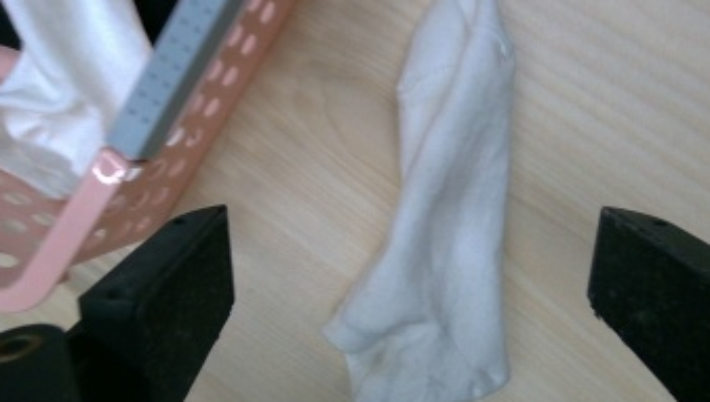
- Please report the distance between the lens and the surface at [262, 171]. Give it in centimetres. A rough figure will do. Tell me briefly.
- The distance between the lens and the surface at [262, 171] is 22 centimetres.
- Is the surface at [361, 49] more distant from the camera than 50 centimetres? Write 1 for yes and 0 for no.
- 0
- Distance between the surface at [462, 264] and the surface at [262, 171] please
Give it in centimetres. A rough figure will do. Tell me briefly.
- The straight-line distance between the surface at [462, 264] and the surface at [262, 171] is 10 centimetres.
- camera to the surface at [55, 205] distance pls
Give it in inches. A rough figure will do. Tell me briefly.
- The surface at [55, 205] lies at roughly 8 inches from the camera.
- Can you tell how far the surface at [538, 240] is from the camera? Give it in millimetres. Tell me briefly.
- The distance from the camera to the surface at [538, 240] is 200 millimetres.
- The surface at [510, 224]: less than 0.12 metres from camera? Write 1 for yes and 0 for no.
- 0
